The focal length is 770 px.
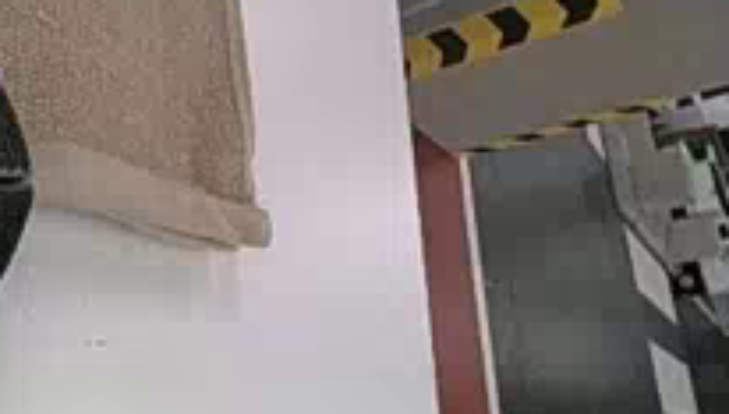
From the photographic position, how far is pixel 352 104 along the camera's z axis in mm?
456

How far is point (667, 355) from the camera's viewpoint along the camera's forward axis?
269.56 inches

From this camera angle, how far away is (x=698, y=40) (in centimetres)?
238.6

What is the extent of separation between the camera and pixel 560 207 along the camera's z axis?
4.78m

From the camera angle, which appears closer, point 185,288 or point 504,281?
point 185,288

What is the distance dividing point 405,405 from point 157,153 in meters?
0.22

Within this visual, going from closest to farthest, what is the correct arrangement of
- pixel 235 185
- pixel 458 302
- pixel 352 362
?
pixel 235 185 < pixel 352 362 < pixel 458 302

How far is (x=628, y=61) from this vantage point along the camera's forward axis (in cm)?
247.2

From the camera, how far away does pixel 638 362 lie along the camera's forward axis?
5.74 metres

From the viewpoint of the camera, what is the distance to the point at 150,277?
0.28m

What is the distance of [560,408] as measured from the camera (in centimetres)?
378.7

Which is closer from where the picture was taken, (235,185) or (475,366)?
(235,185)

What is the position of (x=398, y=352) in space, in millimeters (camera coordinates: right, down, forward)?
(17, 81, 437)

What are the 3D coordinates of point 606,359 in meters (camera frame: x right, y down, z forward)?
(1.458, 0.924, 4.881)

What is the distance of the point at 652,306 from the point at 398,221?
6.89 meters

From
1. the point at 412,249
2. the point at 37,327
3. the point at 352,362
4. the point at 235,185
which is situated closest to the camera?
the point at 37,327

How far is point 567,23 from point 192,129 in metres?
2.08

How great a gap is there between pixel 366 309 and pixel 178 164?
0.504ft

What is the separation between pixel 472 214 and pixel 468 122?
59.9 centimetres

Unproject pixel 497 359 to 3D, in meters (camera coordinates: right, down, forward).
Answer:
(0.520, 0.608, 3.172)

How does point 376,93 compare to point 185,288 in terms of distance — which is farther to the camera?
point 376,93

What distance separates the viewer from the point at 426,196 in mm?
2881

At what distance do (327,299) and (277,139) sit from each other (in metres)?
0.08
